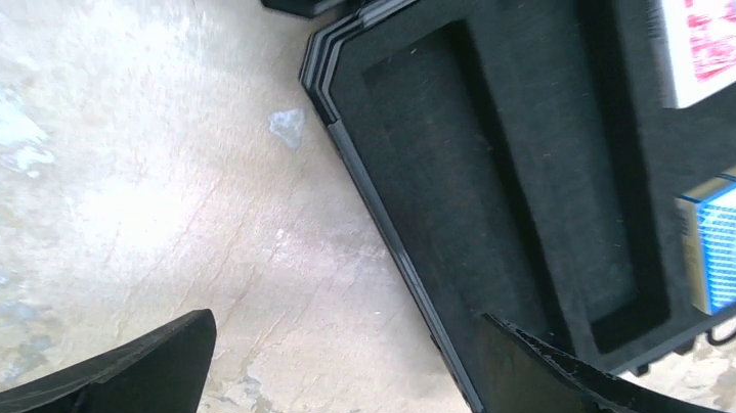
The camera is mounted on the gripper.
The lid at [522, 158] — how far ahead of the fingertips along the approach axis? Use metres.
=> Something like 0.057 m.
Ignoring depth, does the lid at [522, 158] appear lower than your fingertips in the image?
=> No.
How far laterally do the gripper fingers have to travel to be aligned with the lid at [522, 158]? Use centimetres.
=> Probably 6.7 cm to the right.
